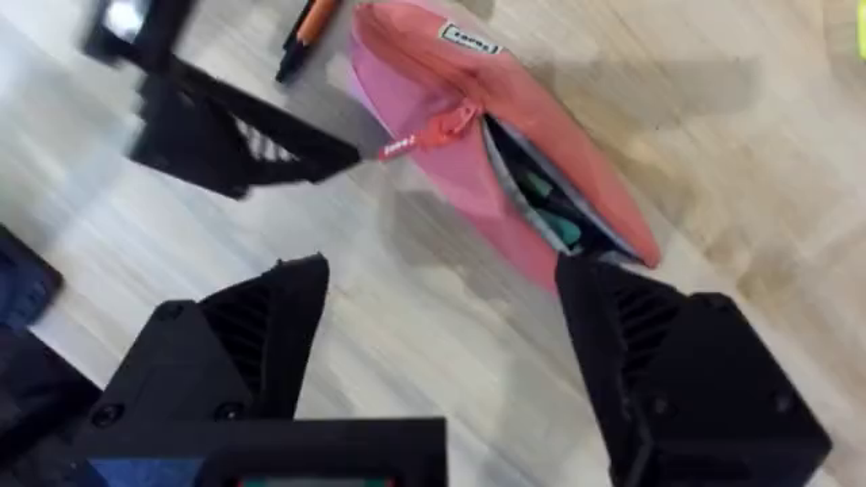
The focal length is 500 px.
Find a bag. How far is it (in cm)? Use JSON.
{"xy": [464, 123], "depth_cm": 25.0}
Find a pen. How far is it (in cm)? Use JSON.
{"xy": [307, 22], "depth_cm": 33.2}
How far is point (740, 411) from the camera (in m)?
0.105
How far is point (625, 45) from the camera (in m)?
0.319
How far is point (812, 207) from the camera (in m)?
0.332
